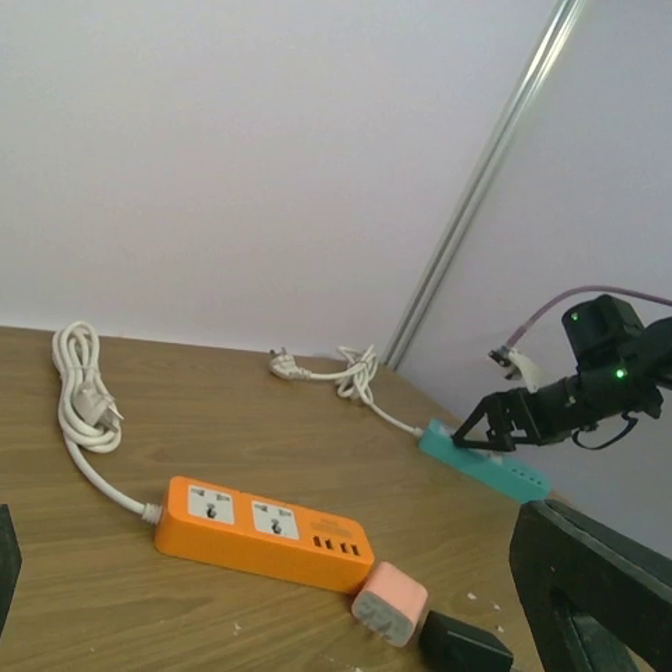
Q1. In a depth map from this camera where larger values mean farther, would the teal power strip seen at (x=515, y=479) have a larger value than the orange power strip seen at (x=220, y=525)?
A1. Yes

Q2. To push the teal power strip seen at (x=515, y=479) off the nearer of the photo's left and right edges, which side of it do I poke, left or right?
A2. Left

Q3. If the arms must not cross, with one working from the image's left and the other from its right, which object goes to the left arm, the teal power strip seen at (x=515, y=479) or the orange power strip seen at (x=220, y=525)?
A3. The orange power strip

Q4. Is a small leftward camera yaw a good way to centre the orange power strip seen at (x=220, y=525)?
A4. Yes

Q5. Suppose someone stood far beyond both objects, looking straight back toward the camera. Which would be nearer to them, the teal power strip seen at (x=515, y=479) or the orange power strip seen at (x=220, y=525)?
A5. The teal power strip

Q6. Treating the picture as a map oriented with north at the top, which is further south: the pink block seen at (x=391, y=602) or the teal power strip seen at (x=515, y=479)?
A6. The pink block

